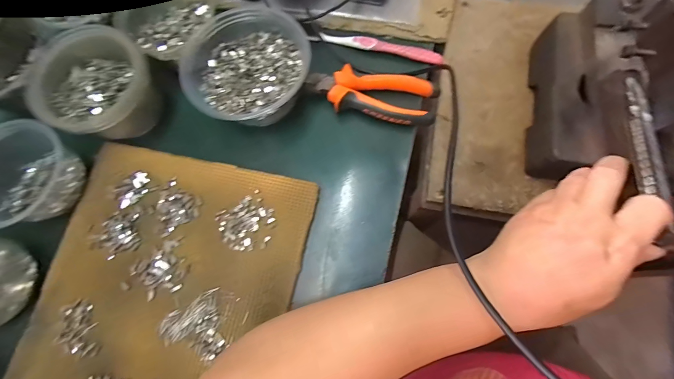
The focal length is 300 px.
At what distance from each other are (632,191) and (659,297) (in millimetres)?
1028

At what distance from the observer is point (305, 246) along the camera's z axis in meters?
0.313

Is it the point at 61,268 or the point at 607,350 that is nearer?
the point at 61,268

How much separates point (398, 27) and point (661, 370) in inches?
48.67

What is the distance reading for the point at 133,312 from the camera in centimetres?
30.3

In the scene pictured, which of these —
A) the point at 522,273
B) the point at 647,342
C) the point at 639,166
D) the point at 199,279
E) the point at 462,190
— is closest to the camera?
the point at 522,273

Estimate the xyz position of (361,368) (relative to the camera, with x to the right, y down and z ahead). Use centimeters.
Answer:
(1.7, 12.3, 20.4)

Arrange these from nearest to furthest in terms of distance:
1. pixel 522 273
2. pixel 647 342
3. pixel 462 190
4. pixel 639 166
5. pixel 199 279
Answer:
pixel 522 273 < pixel 639 166 < pixel 199 279 < pixel 462 190 < pixel 647 342

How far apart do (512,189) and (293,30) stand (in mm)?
300

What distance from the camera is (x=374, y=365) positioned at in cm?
20.7

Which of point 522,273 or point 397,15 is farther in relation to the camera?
point 397,15

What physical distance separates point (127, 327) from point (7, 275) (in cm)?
15.3

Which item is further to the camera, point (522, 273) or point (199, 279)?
point (199, 279)

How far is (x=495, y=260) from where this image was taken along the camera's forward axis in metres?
0.219

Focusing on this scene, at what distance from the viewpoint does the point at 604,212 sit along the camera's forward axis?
20.6 cm

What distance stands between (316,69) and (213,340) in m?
0.319

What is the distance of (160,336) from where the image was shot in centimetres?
29.5

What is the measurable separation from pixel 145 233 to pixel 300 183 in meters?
0.177

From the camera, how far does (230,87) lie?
0.334 metres

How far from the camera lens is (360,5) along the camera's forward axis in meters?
0.382

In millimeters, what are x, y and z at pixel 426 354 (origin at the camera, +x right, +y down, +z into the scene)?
(63, 117, 211)

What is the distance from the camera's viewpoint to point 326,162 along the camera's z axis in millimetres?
341

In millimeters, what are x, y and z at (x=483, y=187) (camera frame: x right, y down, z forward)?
(168, -3, 342)
